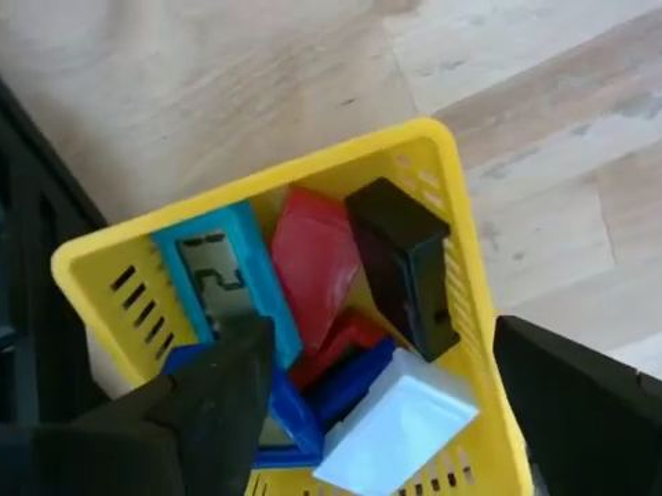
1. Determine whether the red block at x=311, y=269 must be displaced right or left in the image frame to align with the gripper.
Right
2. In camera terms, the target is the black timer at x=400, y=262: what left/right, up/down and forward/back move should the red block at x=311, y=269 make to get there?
Right: 28mm / up: 3mm / back: 31mm
